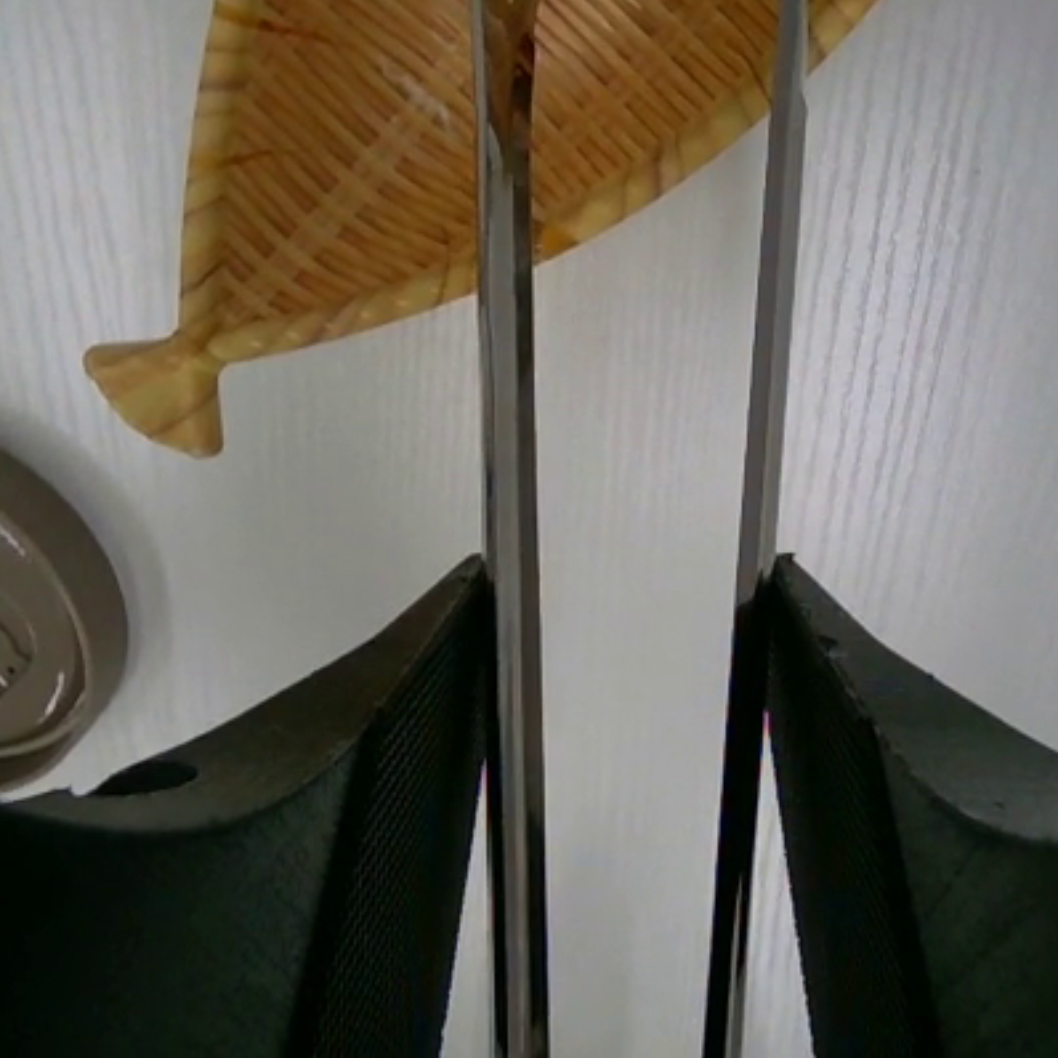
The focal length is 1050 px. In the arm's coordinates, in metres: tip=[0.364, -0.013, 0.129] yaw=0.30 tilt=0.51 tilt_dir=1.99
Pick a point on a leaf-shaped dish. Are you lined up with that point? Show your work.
Leaf-shaped dish: pixel (357, 102)
Going straight down, the gripper lands at: (662, 351)
Offset right in the image ≈ -0.065 m
Offset up in the image ≈ 0.059 m
Image right, in the arm's axes = (cos(yaw), sin(yaw)) = (cos(0.30), sin(0.30)) = (0.955, 0.296)
Image up, in the arm's axes = (-sin(yaw), cos(yaw)) = (-0.296, 0.955)
Move = offset right * image right + offset up * image up = -0.065 * (0.955, 0.296) + 0.059 * (-0.296, 0.955) = (-0.080, 0.037) m
New position = tip + move = (0.364, -0.013) + (-0.080, 0.037) = (0.284, 0.024) m
Length of the move = sqrt((-0.080)^2 + 0.037^2) = 0.088 m
Lined up (within 0.02 m)? 0.088 >= 0.02, so no
